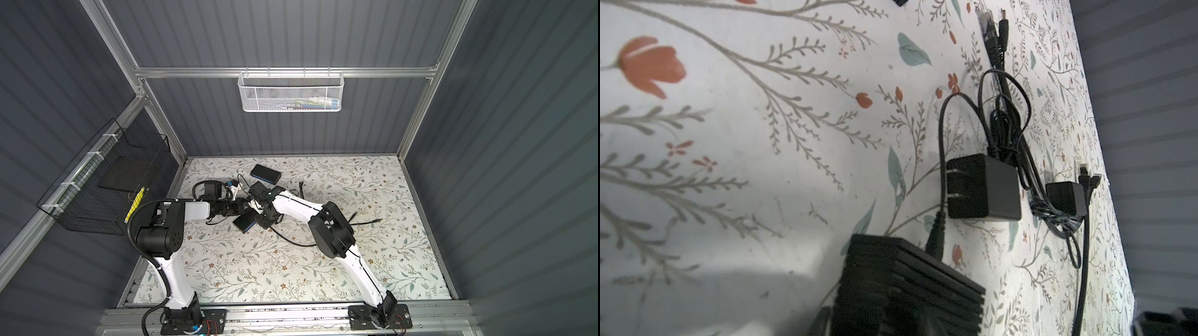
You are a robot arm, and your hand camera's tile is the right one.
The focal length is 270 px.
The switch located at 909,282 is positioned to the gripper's right.
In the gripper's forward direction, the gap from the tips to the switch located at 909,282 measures 0.9 cm.
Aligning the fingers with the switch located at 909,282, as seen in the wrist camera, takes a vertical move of 0.9 cm up.
